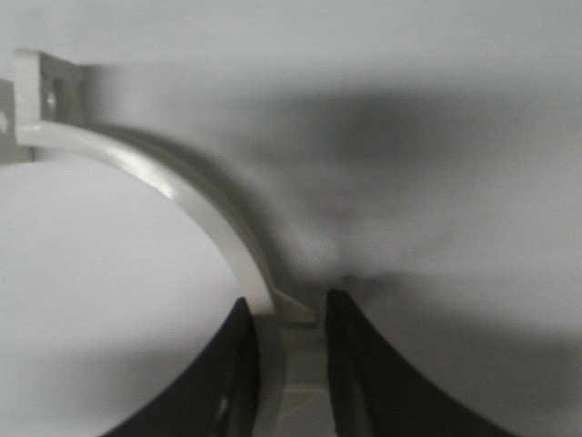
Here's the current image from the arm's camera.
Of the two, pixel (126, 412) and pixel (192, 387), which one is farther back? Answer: Between pixel (126, 412) and pixel (192, 387), the object deeper in the scene is pixel (126, 412).
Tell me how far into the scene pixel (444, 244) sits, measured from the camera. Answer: Pixel (444, 244) sits 123 mm from the camera.
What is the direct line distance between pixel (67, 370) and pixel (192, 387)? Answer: The distance of pixel (67, 370) from pixel (192, 387) is about 71 mm.
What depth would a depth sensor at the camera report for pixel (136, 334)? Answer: Pixel (136, 334) sits 125 mm from the camera.
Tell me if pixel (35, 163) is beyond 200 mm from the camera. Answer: no
